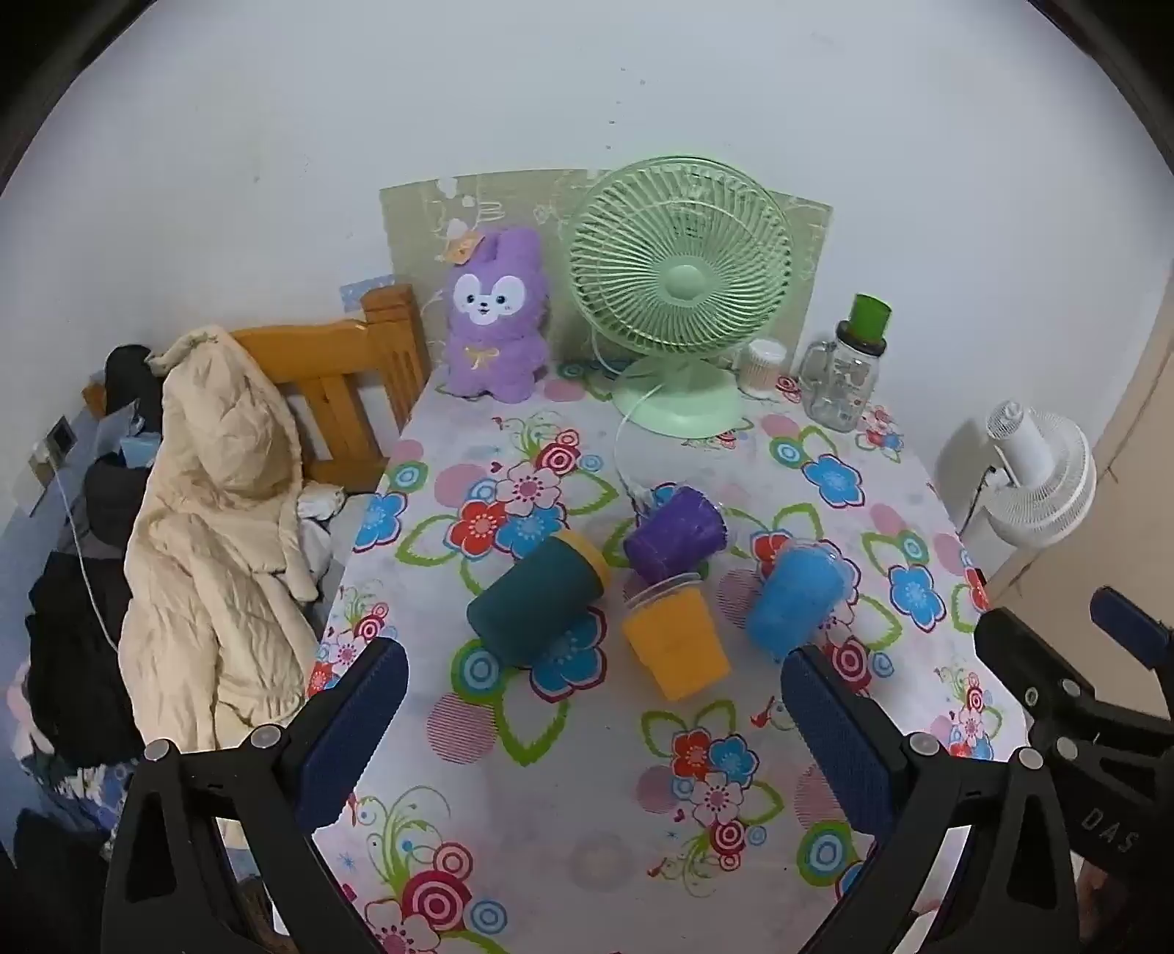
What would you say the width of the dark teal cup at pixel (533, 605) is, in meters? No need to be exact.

About 0.06 m.

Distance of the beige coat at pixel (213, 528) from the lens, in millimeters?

About 473 mm.

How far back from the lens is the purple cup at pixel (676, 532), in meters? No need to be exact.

About 0.37 m.

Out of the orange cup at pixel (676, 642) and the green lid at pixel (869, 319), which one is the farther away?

The green lid.

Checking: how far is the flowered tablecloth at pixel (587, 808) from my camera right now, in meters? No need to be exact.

About 0.27 m.

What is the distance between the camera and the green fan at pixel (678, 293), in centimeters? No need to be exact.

About 36 cm.

